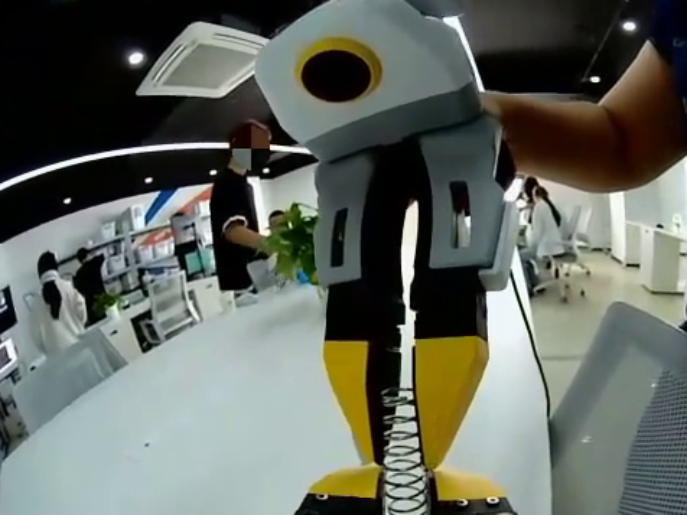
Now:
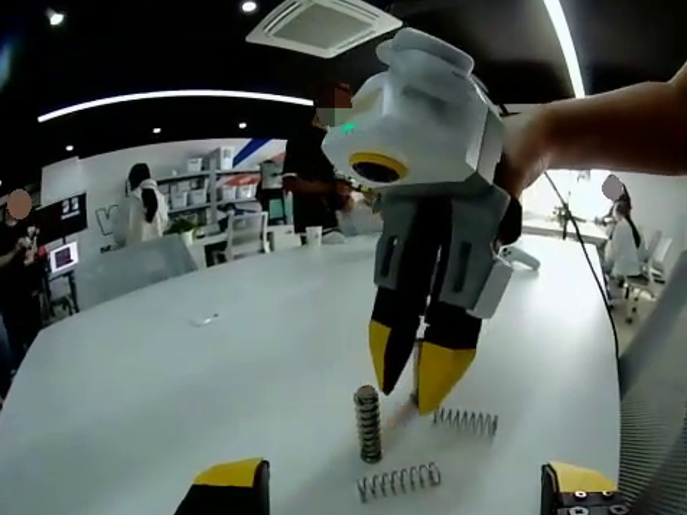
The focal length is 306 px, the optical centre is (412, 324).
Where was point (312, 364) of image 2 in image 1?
[243, 502]
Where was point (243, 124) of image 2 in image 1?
[149, 179]
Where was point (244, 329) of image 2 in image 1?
[176, 458]
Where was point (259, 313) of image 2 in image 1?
[184, 432]
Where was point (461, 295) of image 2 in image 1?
moved
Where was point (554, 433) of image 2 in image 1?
out of view
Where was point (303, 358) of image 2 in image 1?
[234, 495]
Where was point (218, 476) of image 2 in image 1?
on the gripper
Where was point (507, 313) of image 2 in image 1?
hidden
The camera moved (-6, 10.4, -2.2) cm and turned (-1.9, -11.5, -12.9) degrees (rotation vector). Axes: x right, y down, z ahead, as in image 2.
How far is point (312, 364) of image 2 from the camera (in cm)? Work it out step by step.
Same point in image 1: (243, 502)
Lens distortion: too large to triangulate
Depth ≈ 32.4 cm
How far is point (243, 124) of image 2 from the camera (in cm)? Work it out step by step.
Same point in image 1: (149, 179)
Lens distortion: too large to triangulate
Depth ≈ 391.2 cm
